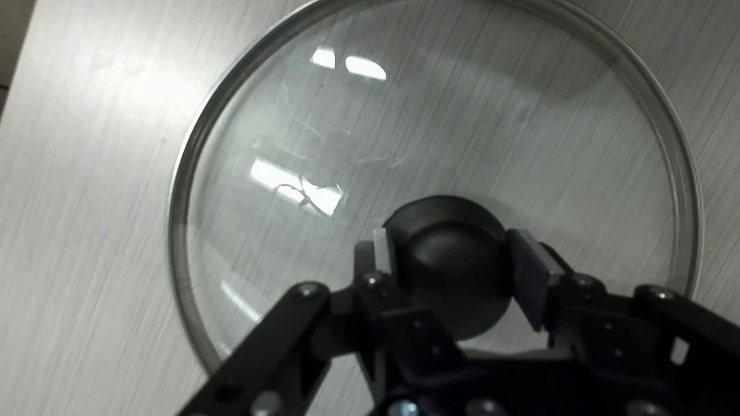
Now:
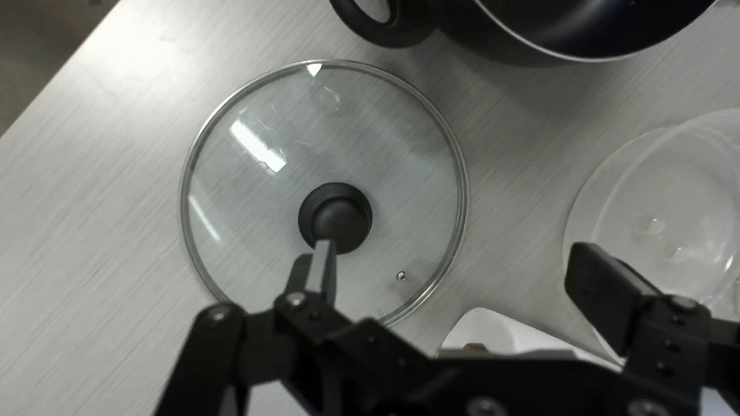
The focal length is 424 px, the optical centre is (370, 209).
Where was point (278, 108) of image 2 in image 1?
[290, 108]
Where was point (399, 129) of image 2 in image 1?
[505, 68]
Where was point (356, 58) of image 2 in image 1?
out of view
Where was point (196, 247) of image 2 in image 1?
hidden
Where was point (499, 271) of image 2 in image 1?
out of view
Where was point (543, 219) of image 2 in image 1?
out of view
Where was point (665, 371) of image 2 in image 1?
on the gripper
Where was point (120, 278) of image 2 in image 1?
out of view
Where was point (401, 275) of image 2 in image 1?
hidden
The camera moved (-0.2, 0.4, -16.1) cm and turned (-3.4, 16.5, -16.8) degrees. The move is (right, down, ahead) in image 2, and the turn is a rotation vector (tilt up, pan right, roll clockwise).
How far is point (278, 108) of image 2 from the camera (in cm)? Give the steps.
Same point in image 1: (290, 108)
Lens distortion: small
Corrected for the turn = (290, 108) rotated by (3.4, -16.5, 16.8) degrees = (193, 30)
Shift in x = 193 − 278 = -85 px
Pixels from centre = 193 − 370 = -177 px
Depth = (focal length × move right − pixels from centre × move ahead) ÷ shift = (424 × (-0.2) − (-177) × (-16.1)) ÷ (-85) = (-84.8 − 2849.7) ÷ (-85) = -2934.5 ÷ (-85) = 34.5 cm
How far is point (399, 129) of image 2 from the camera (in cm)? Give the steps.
Same point in image 1: (505, 68)
Lens distortion: small
Corrected for the turn = (505, 68) rotated by (3.4, -16.5, 16.8) degrees = (418, 75)
Shift in y = 75 − 129 = -54 px
Pixels from centre = 75 − 209 = -134 px
Depth = (focal length × move down − pixels from centre × move ahead) ÷ shift = (424 × 0.4 − (-134) × (-16.1)) ÷ (-54) = (169.6 − 2157.4) ÷ (-54) = -1987.8 ÷ (-54) = 36.8 cm
